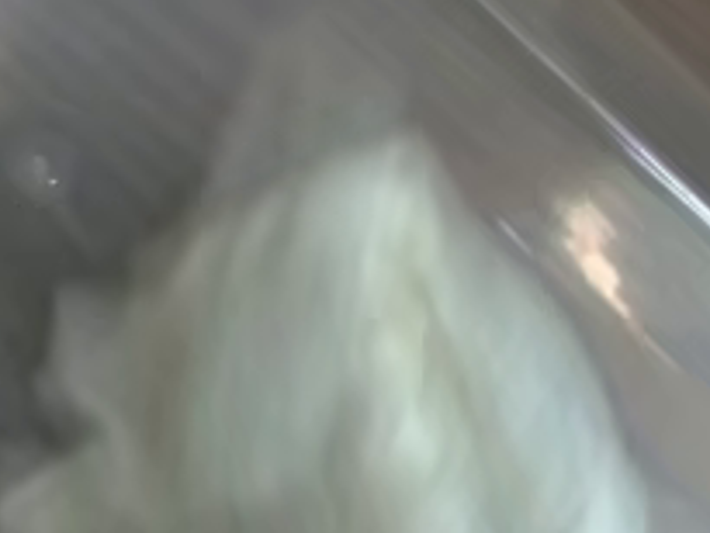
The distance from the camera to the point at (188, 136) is 207 mm.
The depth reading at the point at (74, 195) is 202 mm.
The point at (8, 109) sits 203 mm from the camera.
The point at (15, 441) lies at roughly 193 mm from the camera.
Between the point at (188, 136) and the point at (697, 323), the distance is 100 mm.
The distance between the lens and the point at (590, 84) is 217 mm.
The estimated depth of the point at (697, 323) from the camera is 216 mm.
